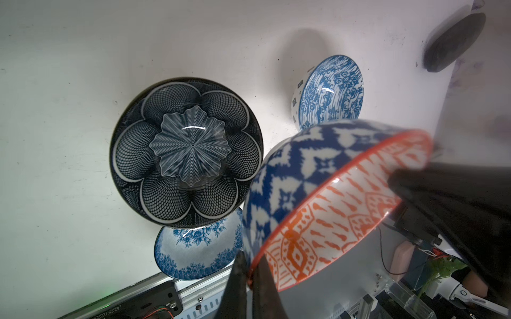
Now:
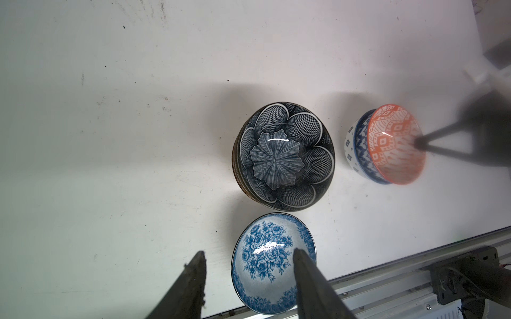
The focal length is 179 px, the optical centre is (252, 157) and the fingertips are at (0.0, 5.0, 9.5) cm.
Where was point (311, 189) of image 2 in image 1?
[234, 188]
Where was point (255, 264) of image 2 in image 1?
[190, 233]
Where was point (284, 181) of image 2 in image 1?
[206, 171]
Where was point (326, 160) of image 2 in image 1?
[254, 153]
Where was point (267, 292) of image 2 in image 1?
[202, 256]
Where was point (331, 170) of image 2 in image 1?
[258, 168]
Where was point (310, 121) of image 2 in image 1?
[232, 101]
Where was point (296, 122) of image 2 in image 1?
[214, 100]
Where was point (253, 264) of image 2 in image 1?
[188, 234]
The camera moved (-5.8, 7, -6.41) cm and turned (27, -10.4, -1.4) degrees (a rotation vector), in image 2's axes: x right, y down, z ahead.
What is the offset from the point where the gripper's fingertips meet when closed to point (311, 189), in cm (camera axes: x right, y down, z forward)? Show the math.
In image 1: (234, 188)
Lens distortion: small
Corrected for the turn = (234, 188) rotated by (-27, 10.4, 1.4) degrees = (265, 291)
Parallax in y = 291 - 189 = 102 px
Pixels from centre = 291 - 157 = 134 px
Depth = (focal length · move down - pixels from centre · move ahead) / parallax = (179 · 7 - 134 · (-6.41)) / 102 = (1253 - (-858.94)) / 102 = 2111.94 / 102 = 20.7 cm
Right of the camera ≈ 6.8 cm
Down from the camera ≈ 3.5 cm
Offset = (right, down, depth) - fingertips = (6.8, 3.5, 20.7) - (0.0, 5.0, 9.5) = (6.8, -1.5, 11.2) cm
Between the fingers? no
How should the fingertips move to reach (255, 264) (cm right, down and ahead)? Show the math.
In image 1: (190, 233)
Lens distortion: small
Corrected for the turn = (190, 233) rotated by (-27, 10.4, 1.4) degrees = (204, 358)
Parallax in y = 358 - 264 = 94 px
Pixels from centre = 358 - 157 = 201 px
Depth = (focal length · move down - pixels from centre · move ahead) / parallax = (179 · 7 - 201 · (-6.41)) / 94 = (1253 - (-1288.41)) / 94 = 2541.41 / 94 = 27.0 cm
Right of the camera ≈ 0.5 cm
Down from the camera ≈ 15.1 cm
Offset = (right, down, depth) - fingertips = (0.5, 15.1, 27.0) - (0.0, 5.0, 9.5) = (0.5, 10.1, 17.5) cm
Between the fingers? no
